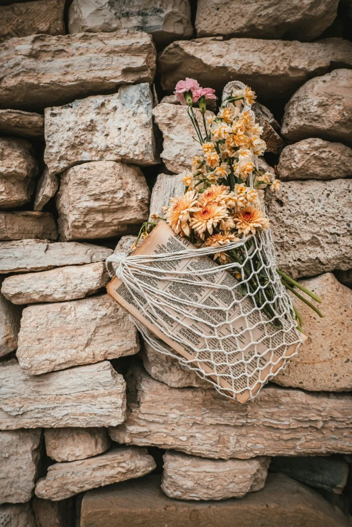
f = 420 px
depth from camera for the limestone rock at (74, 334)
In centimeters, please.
70.6

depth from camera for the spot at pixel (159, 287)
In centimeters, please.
59.7

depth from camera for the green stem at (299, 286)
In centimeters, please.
64.9

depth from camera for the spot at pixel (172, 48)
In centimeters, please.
73.0

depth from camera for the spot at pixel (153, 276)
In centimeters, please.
59.1

